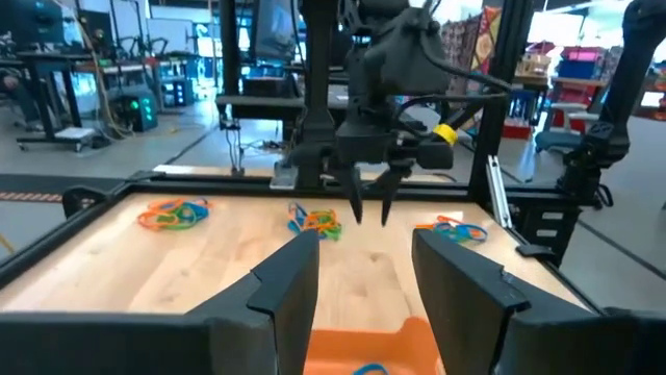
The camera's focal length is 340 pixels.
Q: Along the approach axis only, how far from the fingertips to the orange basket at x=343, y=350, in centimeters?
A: 15.3cm ahead.
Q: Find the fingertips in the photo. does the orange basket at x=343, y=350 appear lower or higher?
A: In the photo, the orange basket at x=343, y=350 appears lower than the fingertips.
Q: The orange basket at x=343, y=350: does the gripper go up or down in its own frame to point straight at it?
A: You'd move down.
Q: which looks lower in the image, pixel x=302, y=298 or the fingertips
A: In the image, pixel x=302, y=298 appears lower than the fingertips.
